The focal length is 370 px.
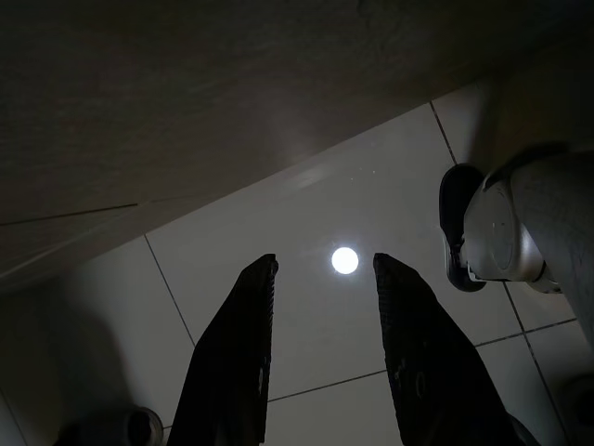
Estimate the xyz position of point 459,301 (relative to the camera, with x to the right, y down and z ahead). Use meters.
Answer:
(0.272, 0.128, 0.617)

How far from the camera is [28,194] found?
19.7 centimetres

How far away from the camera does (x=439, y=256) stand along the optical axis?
61.4 centimetres

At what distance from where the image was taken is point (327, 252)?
65.6 centimetres

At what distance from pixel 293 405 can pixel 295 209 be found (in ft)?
1.286

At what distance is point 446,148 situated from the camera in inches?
22.95

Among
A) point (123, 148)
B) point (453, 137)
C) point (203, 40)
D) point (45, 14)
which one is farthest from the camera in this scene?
point (453, 137)

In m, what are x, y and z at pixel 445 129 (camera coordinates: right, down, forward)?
(0.233, -0.151, 0.578)

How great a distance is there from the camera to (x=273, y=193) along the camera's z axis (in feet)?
2.144

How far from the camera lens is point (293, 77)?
0.187m

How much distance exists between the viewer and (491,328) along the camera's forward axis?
61.2cm

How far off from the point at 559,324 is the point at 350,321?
337 mm

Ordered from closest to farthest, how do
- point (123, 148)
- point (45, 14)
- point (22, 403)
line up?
point (45, 14) → point (123, 148) → point (22, 403)

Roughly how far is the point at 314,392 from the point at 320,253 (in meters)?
0.280

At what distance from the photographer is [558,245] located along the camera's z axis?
0.181 m

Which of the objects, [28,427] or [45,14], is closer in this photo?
[45,14]

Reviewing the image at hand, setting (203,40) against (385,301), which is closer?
(385,301)

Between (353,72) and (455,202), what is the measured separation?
1.358 feet

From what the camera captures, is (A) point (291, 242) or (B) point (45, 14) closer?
(B) point (45, 14)

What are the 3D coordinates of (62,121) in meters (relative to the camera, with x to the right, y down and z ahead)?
(-0.085, -0.038, 0.131)

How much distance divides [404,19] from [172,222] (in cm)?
63.3

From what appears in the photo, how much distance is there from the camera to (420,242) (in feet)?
2.023

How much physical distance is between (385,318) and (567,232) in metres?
0.136
